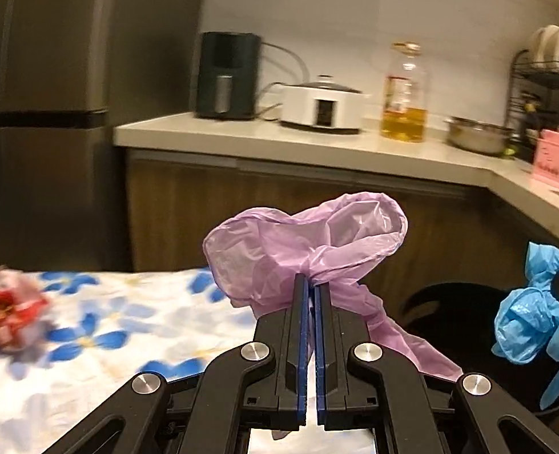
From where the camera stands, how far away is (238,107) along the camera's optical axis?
1088 mm

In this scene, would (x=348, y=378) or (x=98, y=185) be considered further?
(x=98, y=185)

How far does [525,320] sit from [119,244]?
0.99 meters

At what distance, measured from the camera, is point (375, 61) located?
3.906 ft

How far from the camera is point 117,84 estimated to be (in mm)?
788

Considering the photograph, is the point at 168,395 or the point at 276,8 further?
the point at 276,8

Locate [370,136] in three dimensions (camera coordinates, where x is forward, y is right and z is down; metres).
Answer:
(1.048, 0.285, -0.286)

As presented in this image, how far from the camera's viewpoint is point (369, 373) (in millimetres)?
73

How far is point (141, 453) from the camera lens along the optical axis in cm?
5.2

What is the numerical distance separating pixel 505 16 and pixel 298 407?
1.61 metres

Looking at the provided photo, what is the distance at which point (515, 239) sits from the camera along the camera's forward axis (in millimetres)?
639

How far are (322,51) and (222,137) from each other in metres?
0.67

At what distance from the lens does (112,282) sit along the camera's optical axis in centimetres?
47.2

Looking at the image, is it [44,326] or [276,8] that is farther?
[276,8]

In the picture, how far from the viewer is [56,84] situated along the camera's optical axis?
681 mm

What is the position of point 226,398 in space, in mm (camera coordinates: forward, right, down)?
(65, -11, 35)

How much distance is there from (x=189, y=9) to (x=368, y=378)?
4.461 ft

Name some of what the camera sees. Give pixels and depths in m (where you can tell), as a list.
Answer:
- red-and-pink wrapper (11,313)
- blue bag (530,321): 0.138 m
- tall grey fridge (59,64): 0.662 m
- crumpled purple plastic bag (310,244): 0.130 m
- floral tablecloth (116,350): 0.338 m
- kitchen counter (373,156): 0.784 m
